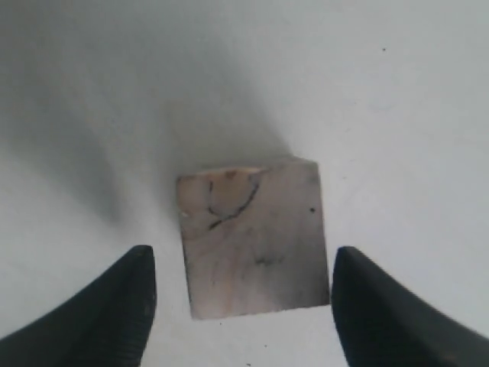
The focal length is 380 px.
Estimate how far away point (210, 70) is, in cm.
13.2
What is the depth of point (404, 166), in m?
0.137
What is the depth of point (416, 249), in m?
0.140
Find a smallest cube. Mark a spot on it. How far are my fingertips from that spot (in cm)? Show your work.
Where the fingertips would meet: at (241, 268), depth: about 12.0 cm
Smallest cube: at (254, 245), depth: about 10.2 cm
Forward = object depth - fingertip depth = 10.2 - 12.0 = -1.8 cm
Right of the fingertips: about 0.3 cm
Down from the fingertips: about -1.1 cm
Straight-line distance = sqrt(forward^2 + right^2 + down^2) = sqrt((-1.8)^2 + 0.3^2 + (-1.1)^2) = 2.1 cm
